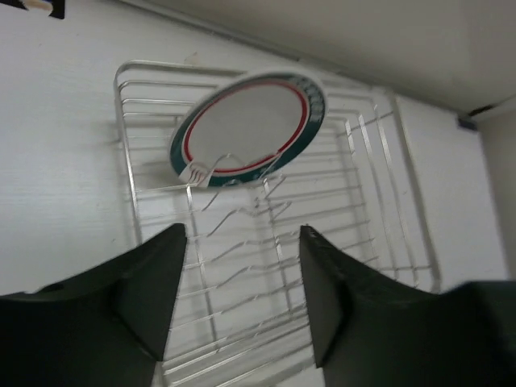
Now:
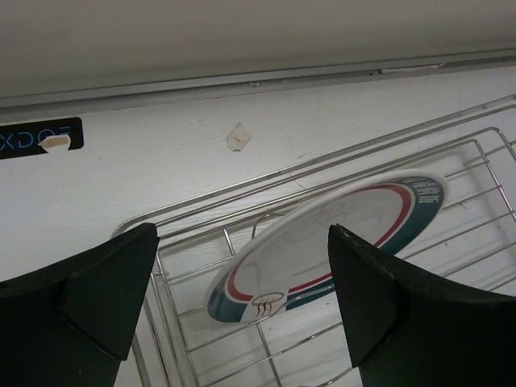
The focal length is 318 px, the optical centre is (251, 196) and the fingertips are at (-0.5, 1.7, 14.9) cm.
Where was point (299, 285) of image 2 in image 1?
[221, 169]
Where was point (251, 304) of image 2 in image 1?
[189, 167]
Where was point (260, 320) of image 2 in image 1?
[190, 185]
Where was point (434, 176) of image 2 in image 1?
[323, 92]
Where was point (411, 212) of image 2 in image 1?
[304, 128]
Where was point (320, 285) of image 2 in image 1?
[233, 176]
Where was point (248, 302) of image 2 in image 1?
[188, 163]
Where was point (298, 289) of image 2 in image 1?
[219, 172]
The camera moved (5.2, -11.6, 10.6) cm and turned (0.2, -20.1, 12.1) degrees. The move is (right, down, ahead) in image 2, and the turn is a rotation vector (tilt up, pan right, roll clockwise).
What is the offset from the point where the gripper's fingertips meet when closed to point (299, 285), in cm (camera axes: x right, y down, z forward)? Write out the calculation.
Match in image 1: (221, 169)
Lens distortion: small
With the camera's turn undone = (221, 169) rotated by (-0.2, 20.1, -12.1) degrees = (328, 164)
Parallax in y = 164 − 285 = -121 px
Pixels from centre = 164 − 196 = -32 px
Depth = (focal length × move down − pixels from centre × move ahead) ÷ parallax = (318 × (-11.6) − (-32) × 10.6) ÷ (-121) = (-3688.8 − (-339.2)) ÷ (-121) = -3349.6 ÷ (-121) = 27.7 cm
Right of the camera = (x − centre x) × depth ÷ focal length = (299 − 251) × 27.7 ÷ 318 = 4.2 cm
Down from the camera = (y − centre y) × depth ÷ focal length = (285 − 196) × 27.7 ÷ 318 = 7.8 cm
Offset = (right, down, depth) − fingertips = (4.2, 7.8, 27.7) − (-0.5, 1.7, 14.9) = (4.7, 6.1, 12.8) cm
If I closed now, would that point be between the fingertips? no
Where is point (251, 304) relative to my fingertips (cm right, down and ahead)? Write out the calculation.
Match in image 1: (189, 167)
Lens distortion: small
With the camera's turn undone = (189, 167) rotated by (-0.2, 20.1, -12.1) degrees = (296, 170)
Parallax in y = 170 − 304 = -134 px
Pixels from centre = 170 − 196 = -26 px
Depth = (focal length × move down − pixels from centre × move ahead) ÷ parallax = (318 × (-11.6) − (-26) × 10.6) ÷ (-134) = (-3688.8 − (-275.6)) ÷ (-134) = -3413.2 ÷ (-134) = 25.5 cm
Right of the camera = (x − centre x) × depth ÷ focal length = (251 − 251) × 25.5 ÷ 318 = 0.0 cm
Down from the camera = (y − centre y) × depth ÷ focal length = (304 − 196) × 25.5 ÷ 318 = 8.7 cm
Offset = (right, down, depth) − fingertips = (0.0, 8.7, 25.5) − (-0.5, 1.7, 14.9) = (0.5, 7.0, 10.6) cm
If I closed now, would that point be between the fingertips? no
